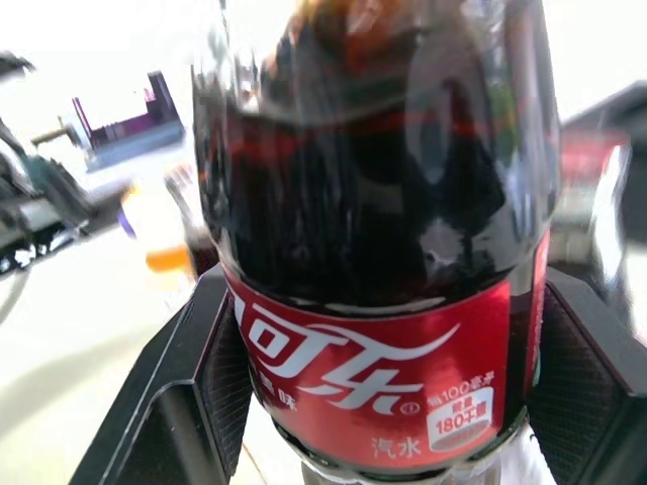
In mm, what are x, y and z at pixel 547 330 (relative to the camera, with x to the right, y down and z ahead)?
(39, 15, 68)

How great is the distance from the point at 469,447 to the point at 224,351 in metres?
0.04

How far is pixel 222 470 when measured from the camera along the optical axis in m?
0.07

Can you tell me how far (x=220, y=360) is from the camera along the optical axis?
63 millimetres

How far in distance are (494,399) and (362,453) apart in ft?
0.07

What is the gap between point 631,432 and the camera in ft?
0.18

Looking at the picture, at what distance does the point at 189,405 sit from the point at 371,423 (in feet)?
0.09

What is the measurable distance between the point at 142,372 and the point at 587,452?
6.7 cm

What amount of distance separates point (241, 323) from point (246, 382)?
15mm

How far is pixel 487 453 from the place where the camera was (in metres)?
0.07

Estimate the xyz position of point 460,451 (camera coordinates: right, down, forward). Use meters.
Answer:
(0.022, 0.033, 0.062)

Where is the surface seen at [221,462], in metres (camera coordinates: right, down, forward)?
(-0.016, 0.037, 0.066)

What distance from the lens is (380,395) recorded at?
0.186 ft

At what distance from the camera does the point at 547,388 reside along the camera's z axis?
66 mm

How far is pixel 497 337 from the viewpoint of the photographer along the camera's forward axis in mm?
57

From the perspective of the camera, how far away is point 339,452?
0.207 ft

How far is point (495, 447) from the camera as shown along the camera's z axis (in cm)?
6.6

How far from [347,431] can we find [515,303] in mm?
31
